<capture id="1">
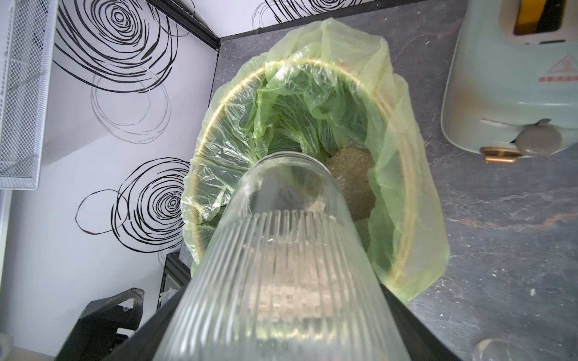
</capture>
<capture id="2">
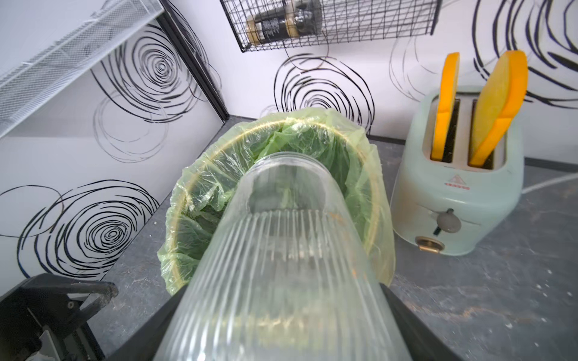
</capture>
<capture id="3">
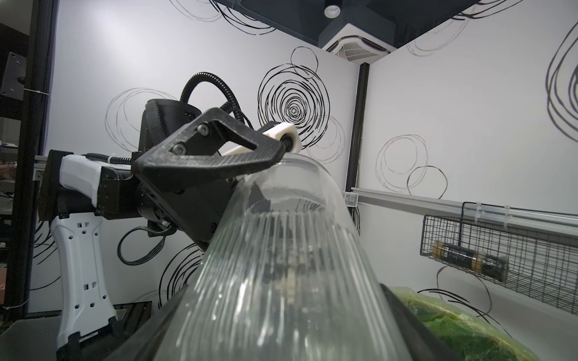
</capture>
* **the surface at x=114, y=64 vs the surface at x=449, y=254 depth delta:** 163 mm.
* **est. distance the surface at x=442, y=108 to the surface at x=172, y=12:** 869 mm.
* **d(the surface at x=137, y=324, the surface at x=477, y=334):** 740 mm.
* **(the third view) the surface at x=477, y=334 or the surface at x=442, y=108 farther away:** The surface at x=442, y=108.
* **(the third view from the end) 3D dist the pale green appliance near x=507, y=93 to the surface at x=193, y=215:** 312 mm.
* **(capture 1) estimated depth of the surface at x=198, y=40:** 663 mm.
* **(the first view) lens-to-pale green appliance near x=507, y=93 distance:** 169 mm.
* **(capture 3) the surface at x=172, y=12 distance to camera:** 618 mm.
